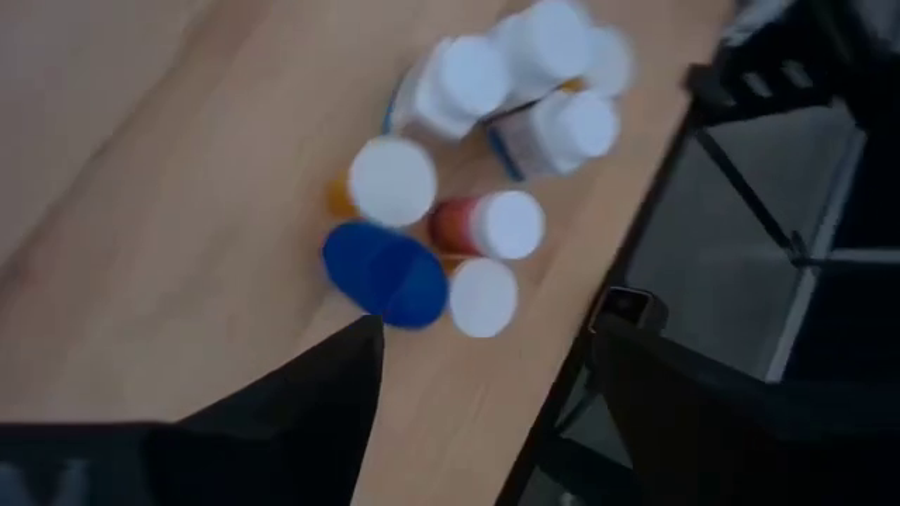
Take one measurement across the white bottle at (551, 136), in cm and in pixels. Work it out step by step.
Actual size ≈ 8.1 cm
Opposite edges: (501, 159), (613, 110)
Size in pixels = √((613 - 501)² + (159 - 110)²) = 122 px
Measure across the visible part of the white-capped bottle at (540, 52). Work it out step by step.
Actual size ≈ 4.5 cm
Opposite edges: (505, 57), (587, 46)
Size in pixels = √((587 - 505)² + (57 - 46)²) = 83 px
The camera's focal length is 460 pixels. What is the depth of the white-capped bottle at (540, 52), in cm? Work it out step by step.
Distance from the camera = focal length × actual size / size in pixels = 460 × 4.5 / 83 = 24.9 cm
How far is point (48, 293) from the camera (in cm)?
22.0
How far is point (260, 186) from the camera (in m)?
0.26
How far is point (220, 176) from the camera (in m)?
0.25
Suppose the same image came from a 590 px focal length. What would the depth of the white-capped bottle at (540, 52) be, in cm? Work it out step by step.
Distance from the camera = focal length × actual size / size in pixels = 590 × 4.5 / 83 = 32.0 cm
